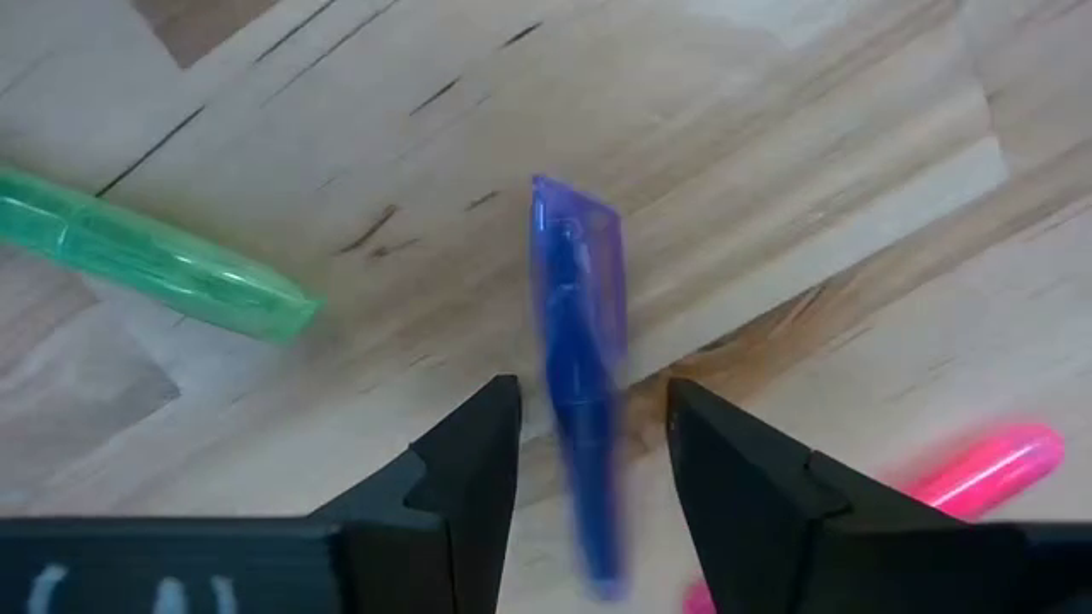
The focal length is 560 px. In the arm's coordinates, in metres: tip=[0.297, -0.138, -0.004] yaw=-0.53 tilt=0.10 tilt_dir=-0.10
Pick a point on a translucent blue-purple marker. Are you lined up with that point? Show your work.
Translucent blue-purple marker: pixel (577, 341)
Where the gripper would land: (601, 408)
Gap right in the image: about -0.006 m
Gap up in the image: about 0.020 m
Image right, in the arm's axes = (cos(yaw), sin(yaw)) = (cos(-0.53), sin(-0.53)) = (0.863, -0.506)
Image up, in the arm's axes = (-sin(yaw), cos(yaw)) = (0.506, 0.863)
Move = gap right * image right + gap up * image up = -0.006 * (0.863, -0.506) + 0.020 * (0.506, 0.863) = (0.005, 0.020) m
Goal = tip + move = (0.297, -0.138) + (0.005, 0.020) = (0.302, -0.118) m
Length of the move = sqrt(0.005^2 + 0.020^2) = 0.021 m
Lined up (within 0.02 m)? 0.021 >= 0.02, so no
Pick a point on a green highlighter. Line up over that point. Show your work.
Green highlighter: pixel (154, 256)
Where the gripper would land: (601, 408)
Gap right in the image: about -0.074 m
Gap up in the image: about 0.034 m
Image right, in the arm's axes = (cos(yaw), sin(yaw)) = (cos(-0.53), sin(-0.53)) = (0.863, -0.506)
Image up, in the arm's axes = (-sin(yaw), cos(yaw)) = (0.506, 0.863)
Move = gap right * image right + gap up * image up = -0.074 * (0.863, -0.506) + 0.034 * (0.506, 0.863) = (-0.047, 0.067) m
Goal = tip + move = (0.297, -0.138) + (-0.047, 0.067) = (0.250, -0.071) m
Length of the move = sqrt((-0.047)^2 + 0.067^2) = 0.082 m
Lined up before moving (within 0.02 m)? 0.082 >= 0.02, so no
